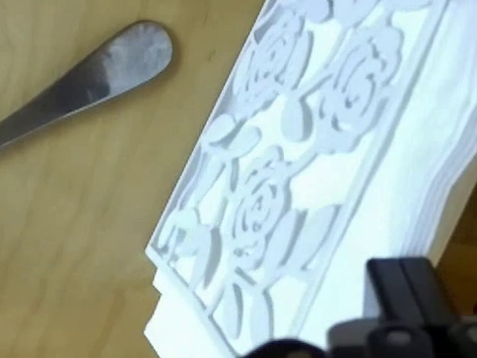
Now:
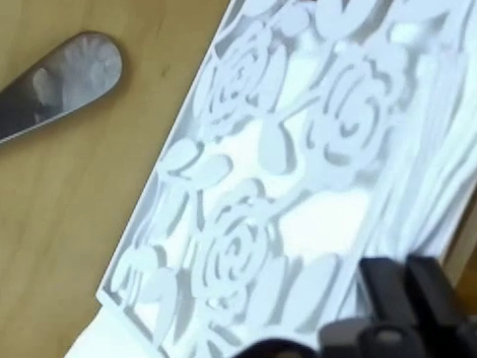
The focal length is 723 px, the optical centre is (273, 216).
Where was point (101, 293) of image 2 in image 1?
[149, 249]
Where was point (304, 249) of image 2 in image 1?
[310, 202]
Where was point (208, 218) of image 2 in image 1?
[239, 181]
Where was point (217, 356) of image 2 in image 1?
[240, 299]
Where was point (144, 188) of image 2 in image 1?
[189, 158]
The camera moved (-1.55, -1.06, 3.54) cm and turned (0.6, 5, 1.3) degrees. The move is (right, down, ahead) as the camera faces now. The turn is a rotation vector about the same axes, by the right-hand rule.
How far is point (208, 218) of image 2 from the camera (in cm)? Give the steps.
Match in image 1: (239, 181)
Lens distortion: small
Without the rotation = (239, 181) rotated by (-0.6, -5, -1.3) degrees = (175, 190)
Parallax in x = 175 − 208 = -33 px
Pixels from centre = 175 − 273 = -98 px
Depth = (focal length × move right − pixels from centre × move ahead) / parallax = (723 × (-1.55) − (-98) × 3.54) / (-33) = (-1120.65 − (-346.92)) / (-33) = -773.73 / (-33) = 23.4 cm
